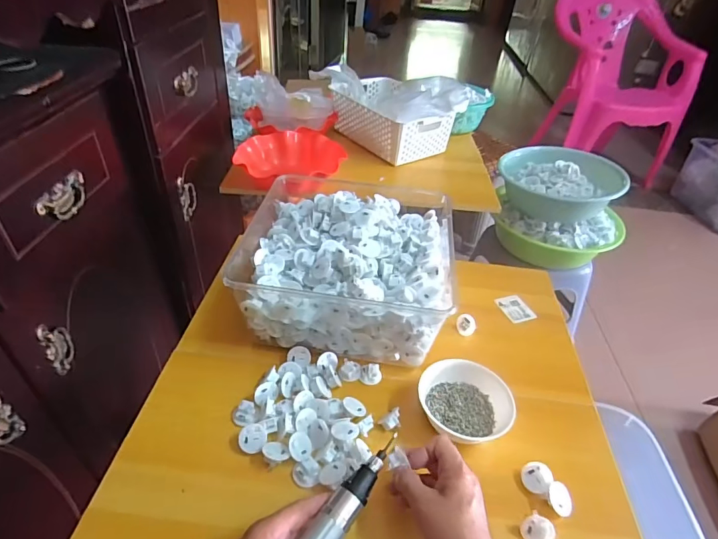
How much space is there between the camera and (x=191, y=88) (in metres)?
0.788

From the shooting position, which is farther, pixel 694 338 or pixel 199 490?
pixel 694 338

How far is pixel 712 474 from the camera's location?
3.401 ft

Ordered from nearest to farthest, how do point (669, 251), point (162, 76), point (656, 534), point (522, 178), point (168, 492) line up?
1. point (168, 492)
2. point (162, 76)
3. point (656, 534)
4. point (522, 178)
5. point (669, 251)

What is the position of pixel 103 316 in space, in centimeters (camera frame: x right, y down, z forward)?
(-40.3, 7.3, 68.1)

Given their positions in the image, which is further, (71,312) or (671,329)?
(671,329)

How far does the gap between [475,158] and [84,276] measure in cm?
86.6

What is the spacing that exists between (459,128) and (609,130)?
113.5cm

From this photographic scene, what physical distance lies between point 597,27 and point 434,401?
1940mm

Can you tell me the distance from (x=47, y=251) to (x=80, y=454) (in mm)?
329

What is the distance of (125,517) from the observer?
45.3 centimetres

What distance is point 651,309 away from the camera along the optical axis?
62.09 inches

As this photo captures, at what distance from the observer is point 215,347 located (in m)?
0.626

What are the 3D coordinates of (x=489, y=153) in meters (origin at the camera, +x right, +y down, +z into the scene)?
(0.435, -0.388, 1.485)

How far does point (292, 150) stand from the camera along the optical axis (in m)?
0.978

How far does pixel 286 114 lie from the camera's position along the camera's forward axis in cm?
100.5

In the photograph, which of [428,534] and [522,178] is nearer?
[428,534]

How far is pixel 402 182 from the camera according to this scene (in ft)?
3.276

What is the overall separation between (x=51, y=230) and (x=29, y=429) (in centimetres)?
25.7

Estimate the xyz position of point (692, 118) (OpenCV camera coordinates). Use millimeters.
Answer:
(1619, -735, 2178)

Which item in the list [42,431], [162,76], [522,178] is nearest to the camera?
[42,431]

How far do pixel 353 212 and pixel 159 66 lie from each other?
0.385m

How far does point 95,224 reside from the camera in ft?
2.046
